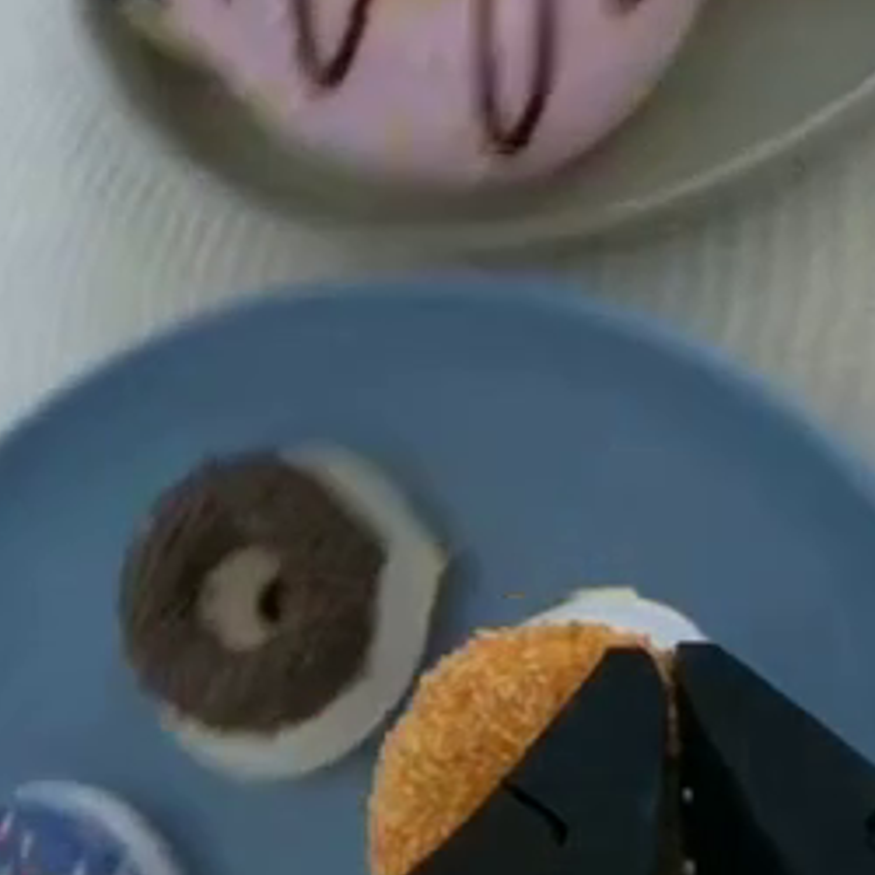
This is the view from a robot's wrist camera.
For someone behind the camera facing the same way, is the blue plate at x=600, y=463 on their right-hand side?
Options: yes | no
yes
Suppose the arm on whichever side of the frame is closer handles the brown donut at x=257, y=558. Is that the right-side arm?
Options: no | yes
no
